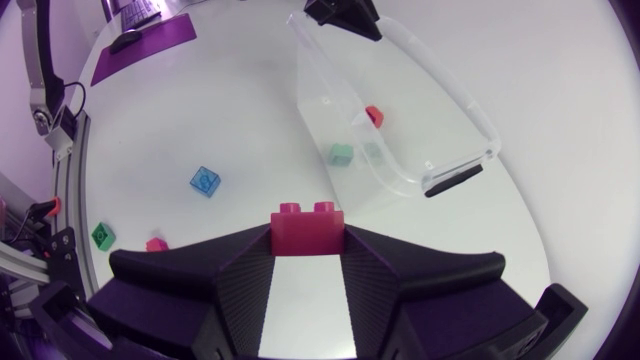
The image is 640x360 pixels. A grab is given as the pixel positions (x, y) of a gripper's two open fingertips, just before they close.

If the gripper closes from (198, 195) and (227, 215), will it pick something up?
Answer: No

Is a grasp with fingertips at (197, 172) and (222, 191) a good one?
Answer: Yes

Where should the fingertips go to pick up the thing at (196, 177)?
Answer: [[193, 205], [220, 166]]

